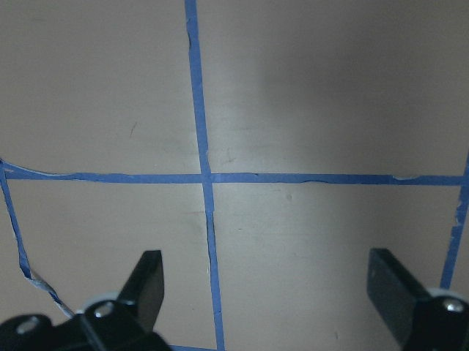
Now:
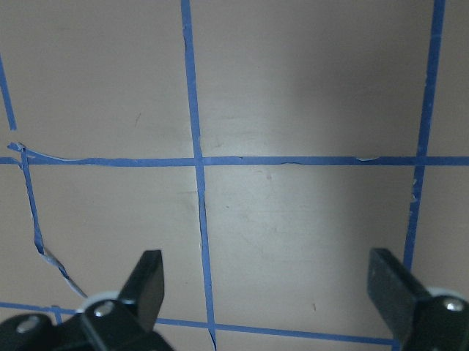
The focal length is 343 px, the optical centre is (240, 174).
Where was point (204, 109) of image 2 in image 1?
[212, 118]
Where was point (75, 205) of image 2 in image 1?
[64, 225]
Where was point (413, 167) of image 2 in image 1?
[459, 187]
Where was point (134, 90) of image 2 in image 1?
[128, 95]
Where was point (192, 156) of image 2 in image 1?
[198, 172]
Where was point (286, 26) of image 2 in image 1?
[314, 20]
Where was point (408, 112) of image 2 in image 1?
[458, 125]
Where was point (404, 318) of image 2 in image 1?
on the gripper
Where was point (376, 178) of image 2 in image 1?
[415, 199]
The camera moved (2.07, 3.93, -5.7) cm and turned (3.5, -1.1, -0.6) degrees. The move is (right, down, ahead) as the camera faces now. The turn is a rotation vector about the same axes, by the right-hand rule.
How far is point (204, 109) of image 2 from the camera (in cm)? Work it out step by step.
In image 1: (212, 118)
Lens distortion: small
Without the rotation = (212, 118) rotated by (-3.5, 1.1, 0.6) degrees = (219, 139)
Disparity in y = 139 − 109 = 30 px
Pixels from centre = 139 − 174 = -35 px
Depth = (focal length × move down − pixels from centre × move ahead) ÷ disparity = (343 × 3.93 − (-35) × (-5.7)) ÷ 30 = (1347.99 − 199.5) ÷ 30 = 1148.49 ÷ 30 = 38.3 cm
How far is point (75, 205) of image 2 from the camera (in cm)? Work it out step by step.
In image 1: (64, 225)
Lens distortion: small
Without the rotation = (64, 225) rotated by (-3.5, 1.1, 0.6) degrees = (70, 244)
Disparity in y = 244 − 205 = 39 px
Pixels from centre = 244 − 174 = 70 px
Depth = (focal length × move down − pixels from centre × move ahead) ÷ disparity = (343 × 3.93 − 70 × (-5.7)) ÷ 39 = (1347.99 − (-399)) ÷ 39 = 1746.99 ÷ 39 = 44.8 cm
